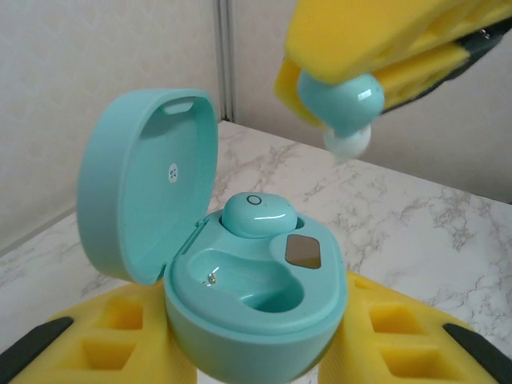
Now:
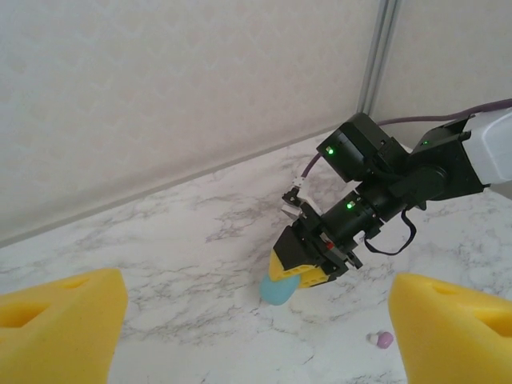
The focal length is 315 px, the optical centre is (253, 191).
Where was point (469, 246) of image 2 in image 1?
[345, 213]
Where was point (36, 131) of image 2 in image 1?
out of view
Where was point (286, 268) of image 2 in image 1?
hidden
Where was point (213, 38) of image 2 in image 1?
[24, 56]
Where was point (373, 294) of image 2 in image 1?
hidden
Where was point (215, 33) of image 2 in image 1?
[26, 50]
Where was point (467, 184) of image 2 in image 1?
moved
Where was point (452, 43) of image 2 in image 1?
[285, 33]
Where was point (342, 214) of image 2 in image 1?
moved
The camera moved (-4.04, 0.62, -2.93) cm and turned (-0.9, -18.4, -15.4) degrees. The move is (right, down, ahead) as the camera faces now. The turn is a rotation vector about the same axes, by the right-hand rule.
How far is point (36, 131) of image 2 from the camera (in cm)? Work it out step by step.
Same point in image 1: out of view, so can't triangulate
Depth ≈ 47.1 cm
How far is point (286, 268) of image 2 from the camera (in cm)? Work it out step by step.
Same point in image 1: hidden, so can't triangulate
Depth ≈ 37.4 cm
